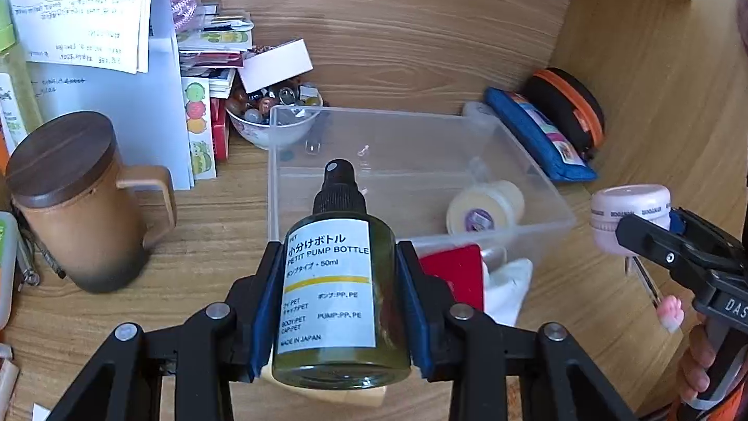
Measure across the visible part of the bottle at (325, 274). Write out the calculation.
Real span ≈ 3.3 cm
Edge pixels: (284, 274), (394, 274)
Span in the image = 394 - 284 = 110 px
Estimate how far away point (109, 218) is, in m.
0.164
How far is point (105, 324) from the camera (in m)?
0.170
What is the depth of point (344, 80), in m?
0.412
